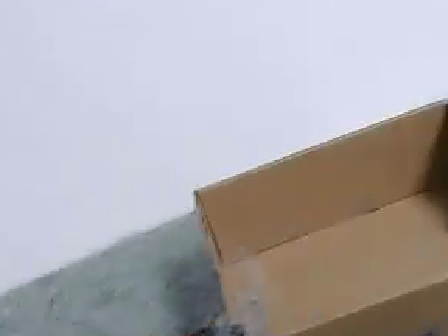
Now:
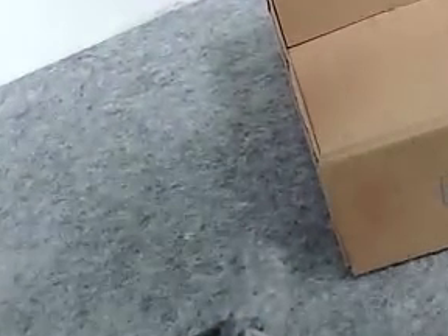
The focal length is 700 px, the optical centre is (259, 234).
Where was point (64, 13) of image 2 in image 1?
[38, 242]
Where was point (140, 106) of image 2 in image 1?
[102, 317]
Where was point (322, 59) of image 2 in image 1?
[253, 274]
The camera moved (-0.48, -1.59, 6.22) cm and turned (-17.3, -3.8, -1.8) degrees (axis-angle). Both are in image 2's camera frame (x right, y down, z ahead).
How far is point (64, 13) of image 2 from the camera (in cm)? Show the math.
Match in image 1: (38, 242)
Lens distortion: small
Without the rotation = (38, 242) rotated by (17.3, 3.8, 1.8) degrees = (83, 20)
Shift in x = 83 − 64 = 19 px
Pixels from centre = 83 − 259 = -176 px
Depth = (focal length × move right − pixels from centre × move ahead) ÷ shift = (700 × (-0.48) − (-176) × 6.22) ÷ 19 = (-336 − (-1094.72)) ÷ 19 = 758.72 ÷ 19 = 39.9 cm
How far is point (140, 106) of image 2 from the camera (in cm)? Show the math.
Match in image 1: (102, 317)
Lens distortion: small
Without the rotation = (102, 317) rotated by (17.3, 3.8, 1.8) degrees = (150, 100)
Shift in x = 150 − 140 = 10 px
Pixels from centre = 150 − 259 = -109 px
Depth = (focal length × move right − pixels from centre × move ahead) ÷ shift = (700 × (-0.48) − (-109) × 6.22) ÷ 10 = (-336 − (-677.98)) ÷ 10 = 341.98 ÷ 10 = 34.2 cm
